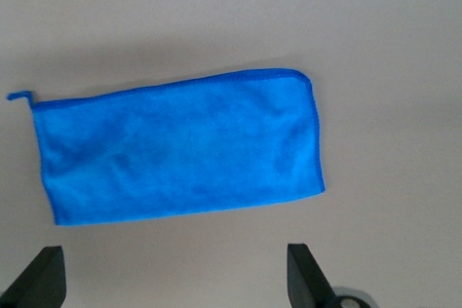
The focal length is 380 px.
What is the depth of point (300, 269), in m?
0.128
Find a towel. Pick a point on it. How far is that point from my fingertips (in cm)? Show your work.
Where the fingertips would meet: pixel (176, 251), depth ~ 16.4 cm
Towel: pixel (180, 151), depth ~ 40.5 cm
Ahead = object depth - fingertip depth = 40.5 - 16.4 = 24.1 cm
Right of the fingertips ~ -1.1 cm
Down from the fingertips ~ -2.0 cm
Distance = sqrt(ahead**2 + right**2 + down**2) = sqrt(24.1**2 + (-1.1)**2 + (-2.0)**2) = 24.2 cm
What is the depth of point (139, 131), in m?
0.397
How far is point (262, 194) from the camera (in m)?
0.414
